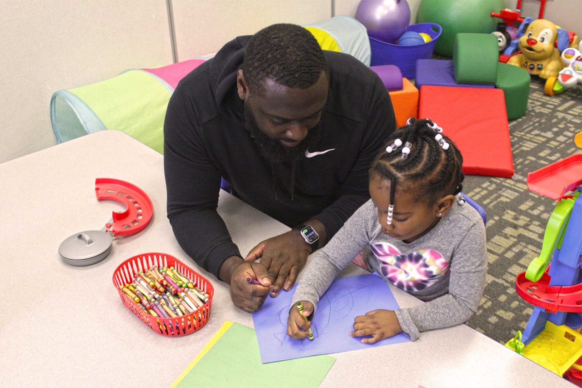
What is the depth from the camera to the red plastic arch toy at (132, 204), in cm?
127.1
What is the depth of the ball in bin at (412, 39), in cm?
335.9
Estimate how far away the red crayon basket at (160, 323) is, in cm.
98.6
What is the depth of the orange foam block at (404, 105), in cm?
286.7
